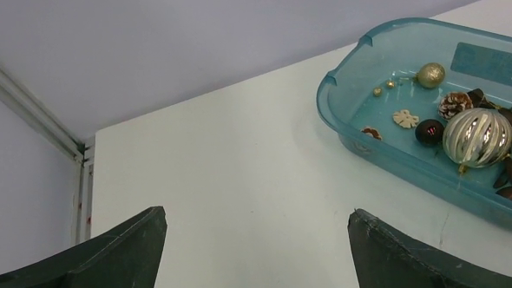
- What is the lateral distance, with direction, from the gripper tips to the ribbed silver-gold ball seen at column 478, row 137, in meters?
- right 0.268 m
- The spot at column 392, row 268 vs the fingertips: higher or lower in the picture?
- lower
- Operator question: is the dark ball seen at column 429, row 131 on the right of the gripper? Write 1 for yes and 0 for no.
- 1
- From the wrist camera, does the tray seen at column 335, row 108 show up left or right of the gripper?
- right
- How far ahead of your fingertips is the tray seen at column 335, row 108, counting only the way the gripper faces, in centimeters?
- about 31.0 cm
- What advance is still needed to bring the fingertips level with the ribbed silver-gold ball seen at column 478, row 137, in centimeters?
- about 21.5 cm
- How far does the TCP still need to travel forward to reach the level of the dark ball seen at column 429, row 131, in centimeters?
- about 26.4 cm
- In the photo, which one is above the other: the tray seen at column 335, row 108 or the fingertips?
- the tray seen at column 335, row 108
